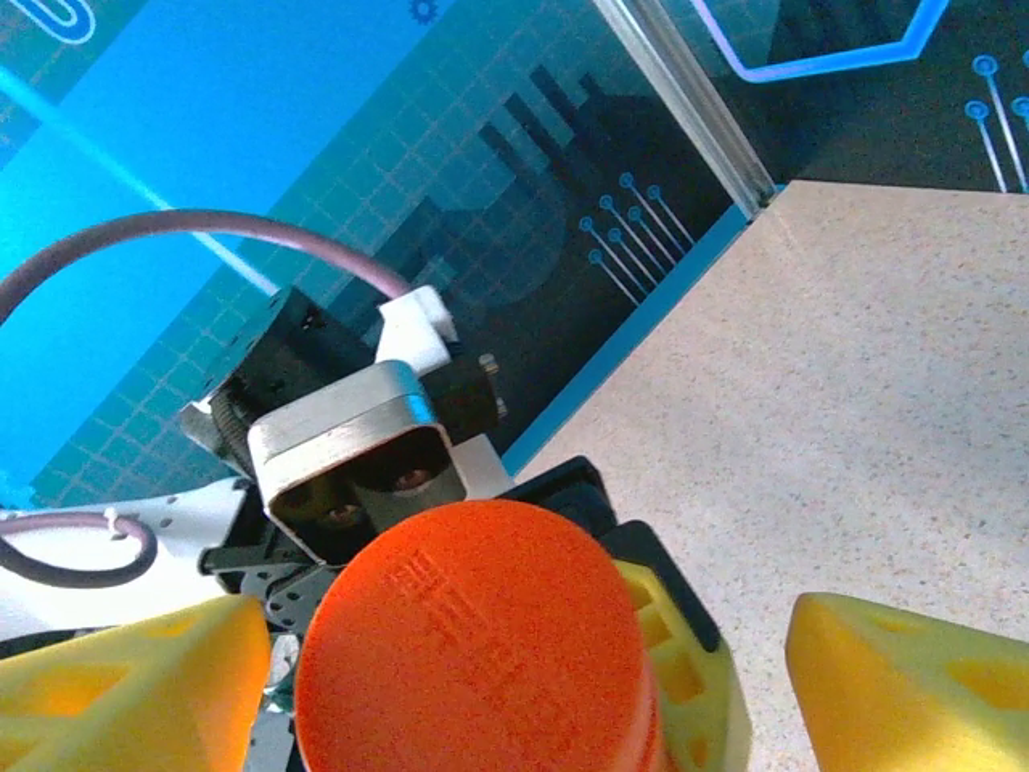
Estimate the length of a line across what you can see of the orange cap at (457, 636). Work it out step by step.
Actual span ~ 4.6 cm
Opposite edges: (306, 636), (642, 636)
Apparent span = 642 - 306 = 336 px
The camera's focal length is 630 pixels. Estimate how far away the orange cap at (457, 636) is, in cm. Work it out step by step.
Depth = focal length * actual span / apparent span = 630 * 4.6 / 336 = 8.6 cm
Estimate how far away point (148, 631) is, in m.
0.078
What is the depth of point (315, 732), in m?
0.078
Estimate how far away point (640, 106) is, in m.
0.756
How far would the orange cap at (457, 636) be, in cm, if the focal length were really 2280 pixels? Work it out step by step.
Depth = focal length * actual span / apparent span = 2280 * 4.6 / 336 = 31.2 cm
